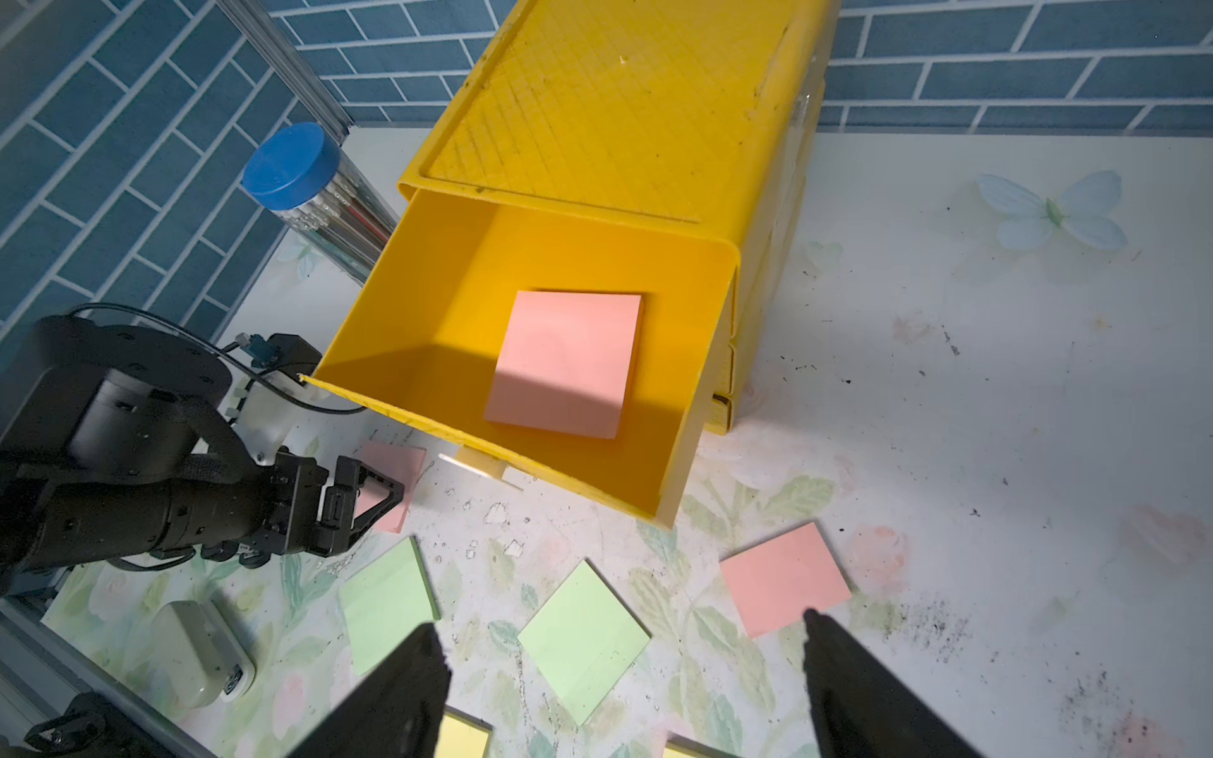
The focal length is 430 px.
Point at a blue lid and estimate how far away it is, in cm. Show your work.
Location: (292, 164)
Endpoints: (257, 200), (326, 134)
Span in pixels = sqrt((326 - 257)**2 + (200 - 134)**2) = 95 px
True span ~ 6.4 cm
Depth = focal length * true span / span in pixels = 430 * 6.4 / 95 = 29.0 cm
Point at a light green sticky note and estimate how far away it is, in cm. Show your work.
Location: (583, 638)
Endpoints: (541, 608), (620, 677)
Span in pixels = sqrt((620 - 541)**2 + (677 - 608)**2) = 105 px
True span ~ 7.7 cm
Depth = focal length * true span / span in pixels = 430 * 7.7 / 105 = 31.5 cm
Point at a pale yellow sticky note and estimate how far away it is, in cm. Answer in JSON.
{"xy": [461, 735], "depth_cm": 32.4}
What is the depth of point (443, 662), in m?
0.096
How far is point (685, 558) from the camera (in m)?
0.339
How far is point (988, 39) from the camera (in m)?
0.383
